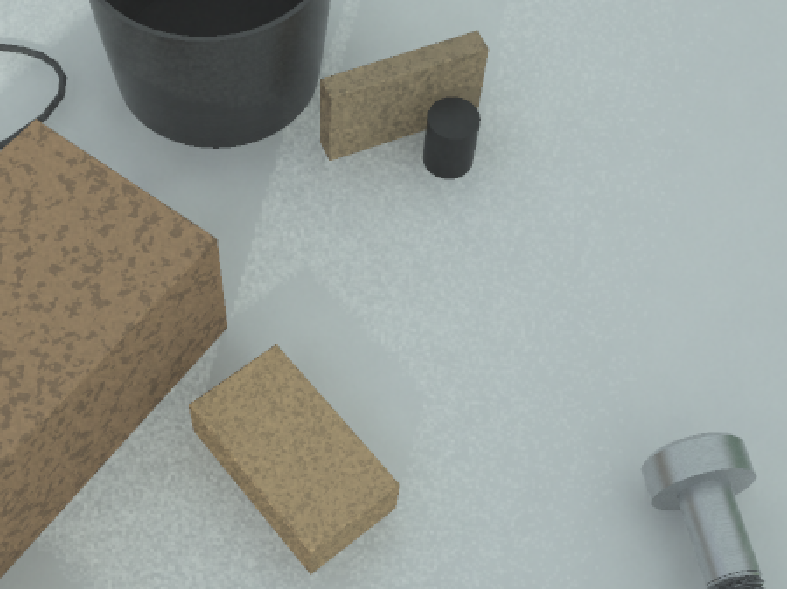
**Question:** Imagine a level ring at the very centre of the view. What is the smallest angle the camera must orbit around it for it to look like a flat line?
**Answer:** 60°

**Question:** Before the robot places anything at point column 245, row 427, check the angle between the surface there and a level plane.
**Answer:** 0°

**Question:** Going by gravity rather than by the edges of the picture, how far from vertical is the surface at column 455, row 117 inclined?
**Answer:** 90°

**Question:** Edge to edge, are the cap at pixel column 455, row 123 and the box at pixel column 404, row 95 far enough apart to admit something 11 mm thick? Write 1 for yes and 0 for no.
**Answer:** 0

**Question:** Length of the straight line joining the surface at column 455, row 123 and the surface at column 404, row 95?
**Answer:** 24 mm

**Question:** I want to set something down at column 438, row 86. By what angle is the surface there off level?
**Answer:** 90°

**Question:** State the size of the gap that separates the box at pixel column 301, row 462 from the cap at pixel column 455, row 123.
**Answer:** 114 mm

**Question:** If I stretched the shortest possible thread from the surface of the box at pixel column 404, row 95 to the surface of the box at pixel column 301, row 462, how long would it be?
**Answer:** 102 mm

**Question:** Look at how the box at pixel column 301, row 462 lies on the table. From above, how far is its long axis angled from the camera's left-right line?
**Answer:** 50°

